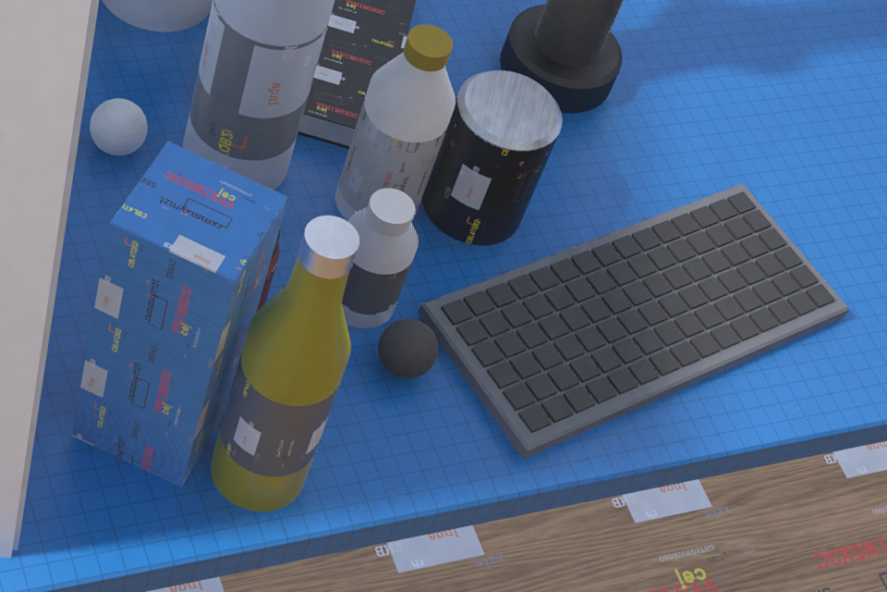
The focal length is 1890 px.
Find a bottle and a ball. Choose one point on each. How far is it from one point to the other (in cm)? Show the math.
Bottle: pixel (287, 376), depth ≈ 105.7 cm
Ball: pixel (407, 349), depth ≈ 122.6 cm
Gap in the image plane ≈ 6.5 cm
Depth gap = 122.6 - 105.7 = 16.9 cm
Total distance = √(gap in the image plane² + depth gap²) = √(6.5² + 16.9²) = 18.1 cm
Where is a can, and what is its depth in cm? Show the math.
Position in the image: (492, 157)
Edges: (457, 241), (523, 76)
Size in pixels = √((523 - 457)² + (241 - 76)²) = 178 px
Physical size ≈ 12.6 cm
Depth = focal length × physical size / size in pixels = 1890 × 12.6 / 178 = 133.8 cm
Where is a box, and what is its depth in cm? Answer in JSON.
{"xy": [175, 311], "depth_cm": 104.0}
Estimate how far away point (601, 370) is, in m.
1.283
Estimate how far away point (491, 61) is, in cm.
146.6
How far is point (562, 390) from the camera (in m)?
1.262
